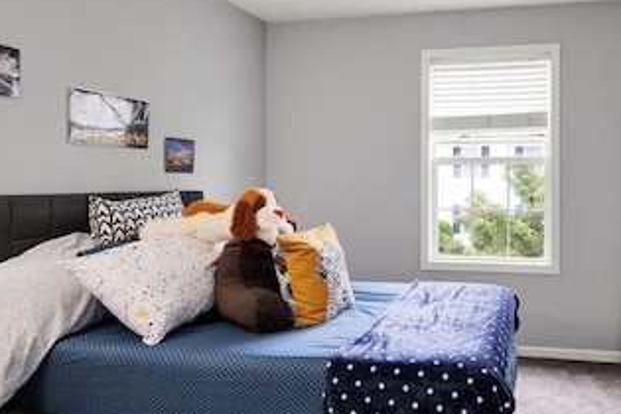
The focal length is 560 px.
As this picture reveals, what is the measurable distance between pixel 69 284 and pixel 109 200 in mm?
761

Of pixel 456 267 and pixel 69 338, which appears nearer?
pixel 69 338

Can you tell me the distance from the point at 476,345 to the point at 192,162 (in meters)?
2.56

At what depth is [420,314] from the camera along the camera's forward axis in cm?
249

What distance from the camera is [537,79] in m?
3.98

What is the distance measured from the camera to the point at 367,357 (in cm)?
196

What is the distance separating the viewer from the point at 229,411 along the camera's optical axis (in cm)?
214

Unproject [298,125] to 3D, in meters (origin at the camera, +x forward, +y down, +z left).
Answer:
(4.76, -0.68, 0.06)

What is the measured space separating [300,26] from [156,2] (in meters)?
1.38

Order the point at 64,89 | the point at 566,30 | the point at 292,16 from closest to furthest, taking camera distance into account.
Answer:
the point at 64,89, the point at 566,30, the point at 292,16

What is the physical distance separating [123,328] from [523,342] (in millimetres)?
2822

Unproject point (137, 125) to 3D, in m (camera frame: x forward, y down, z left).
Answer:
(3.54, -0.48, 0.96)

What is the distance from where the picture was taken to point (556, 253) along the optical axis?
3.92 meters

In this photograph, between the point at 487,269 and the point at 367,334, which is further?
the point at 487,269

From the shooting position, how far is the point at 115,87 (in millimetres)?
3400

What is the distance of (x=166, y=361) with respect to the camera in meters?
2.24

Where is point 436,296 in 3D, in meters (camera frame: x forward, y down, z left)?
(2.83, 0.46, -0.66)

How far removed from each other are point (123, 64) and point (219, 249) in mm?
1299

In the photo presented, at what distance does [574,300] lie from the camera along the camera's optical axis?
3.88m

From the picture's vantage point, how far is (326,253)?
2.72 meters

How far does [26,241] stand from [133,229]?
1.51 feet

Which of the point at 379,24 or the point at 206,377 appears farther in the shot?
the point at 379,24

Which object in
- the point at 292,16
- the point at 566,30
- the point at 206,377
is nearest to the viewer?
the point at 206,377
